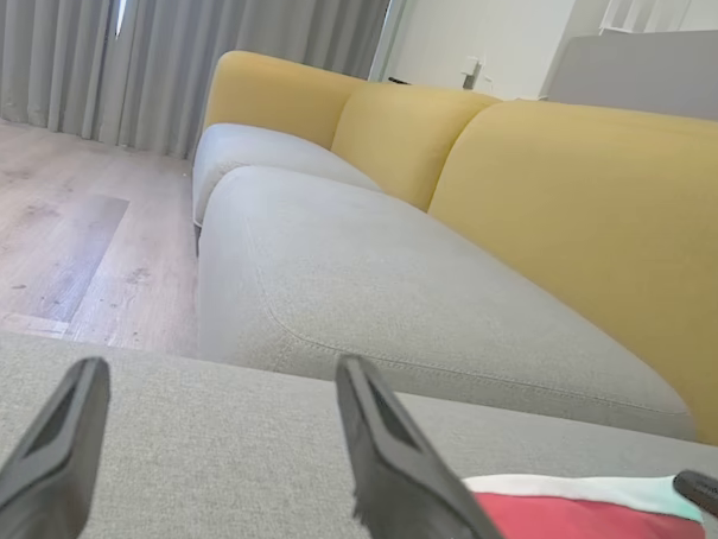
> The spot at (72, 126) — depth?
Estimated at 325.9 centimetres.
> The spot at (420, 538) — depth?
Estimated at 7.7 centimetres.
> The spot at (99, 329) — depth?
Estimated at 114.7 centimetres.
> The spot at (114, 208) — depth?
Estimated at 206.8 centimetres.
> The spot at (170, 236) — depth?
Estimated at 192.3 centimetres.
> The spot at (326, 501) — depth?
Estimated at 28.6 centimetres.
